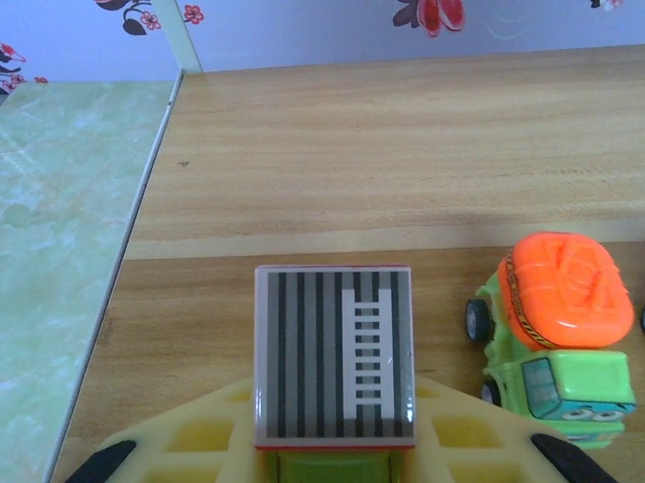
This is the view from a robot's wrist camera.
If I tell a helper to swap the grey-striped block toy seen at (333, 343) with the orange-topped truck seen at (553, 337), in which direction would they carry the orange-topped truck seen at (553, 337) across the image, right or left? -> left
When the orange-topped truck seen at (553, 337) and the grey-striped block toy seen at (333, 343) are slid together sideways, which edge of the grey-striped block toy seen at (333, 343) makes contact, right or left? -> right
